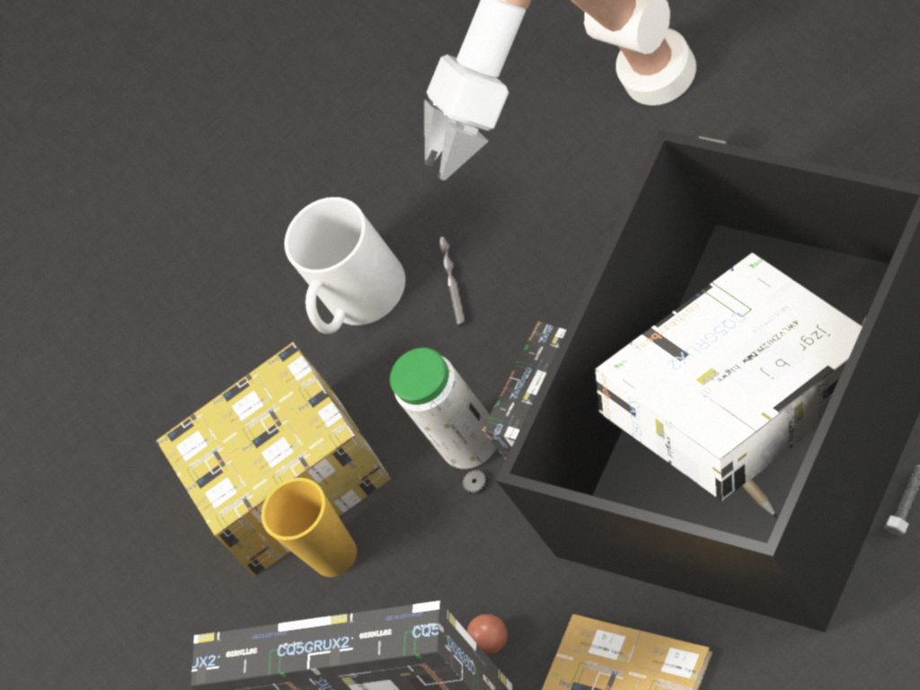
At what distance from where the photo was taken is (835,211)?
3760 mm

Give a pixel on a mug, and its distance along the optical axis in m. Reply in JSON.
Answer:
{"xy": [343, 264], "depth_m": 3.929}

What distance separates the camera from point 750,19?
403.0 centimetres

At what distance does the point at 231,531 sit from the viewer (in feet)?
12.62

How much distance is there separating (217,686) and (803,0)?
3.207ft

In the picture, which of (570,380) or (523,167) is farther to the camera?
(523,167)

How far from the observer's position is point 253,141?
419.6 centimetres

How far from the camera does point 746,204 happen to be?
383.7cm

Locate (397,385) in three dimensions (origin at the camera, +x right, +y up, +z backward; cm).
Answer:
(-6.1, -4.0, -377.8)

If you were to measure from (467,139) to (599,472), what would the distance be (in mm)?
372

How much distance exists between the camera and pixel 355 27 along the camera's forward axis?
13.849ft

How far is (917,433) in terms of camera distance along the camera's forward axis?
3.72 m

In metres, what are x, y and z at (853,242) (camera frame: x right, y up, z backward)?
(0.391, 0.102, -3.807)

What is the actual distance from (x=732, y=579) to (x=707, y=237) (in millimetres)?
434

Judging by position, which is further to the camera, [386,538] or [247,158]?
[247,158]

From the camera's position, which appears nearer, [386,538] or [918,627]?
[918,627]

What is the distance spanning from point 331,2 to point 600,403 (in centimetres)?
76.1

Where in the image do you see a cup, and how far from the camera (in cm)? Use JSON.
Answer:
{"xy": [309, 526], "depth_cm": 388.2}

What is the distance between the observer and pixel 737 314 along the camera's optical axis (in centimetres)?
369.3
